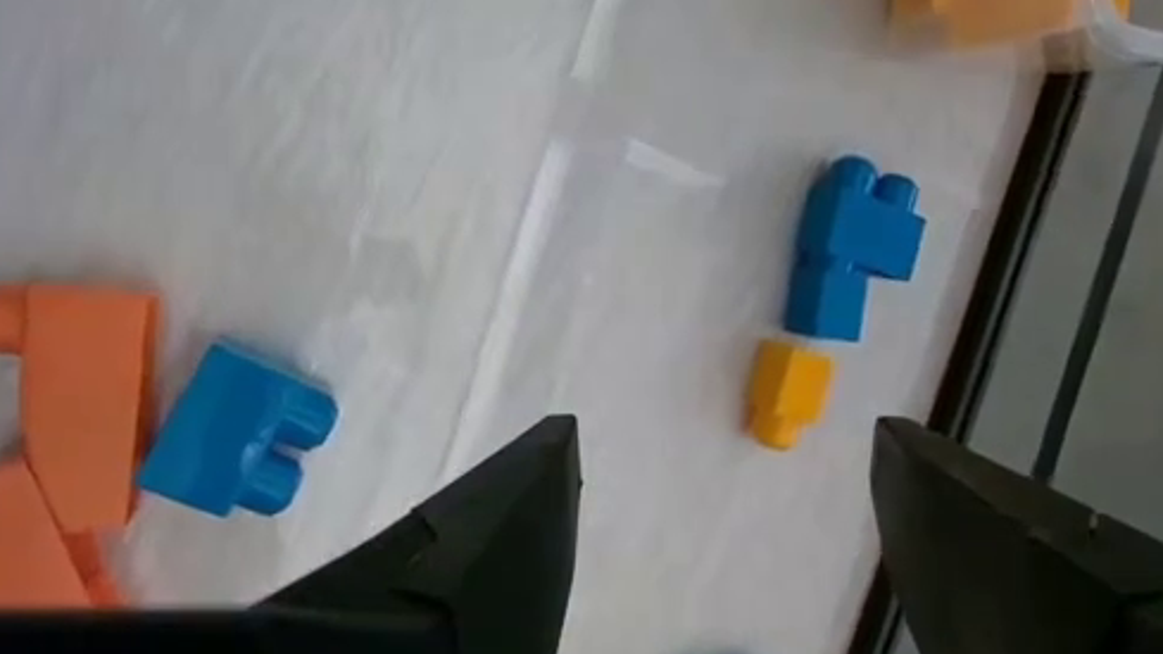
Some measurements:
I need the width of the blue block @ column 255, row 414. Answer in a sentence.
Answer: In reality, the blue block @ column 255, row 414 is 0.06 meters wide.
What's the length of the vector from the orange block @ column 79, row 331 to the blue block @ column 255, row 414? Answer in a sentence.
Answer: A straight line from the orange block @ column 79, row 331 to the blue block @ column 255, row 414 would be 0.07 meters long.
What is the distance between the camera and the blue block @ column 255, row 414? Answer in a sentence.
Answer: The distance from the camera to the blue block @ column 255, row 414 is 0.32 meters.
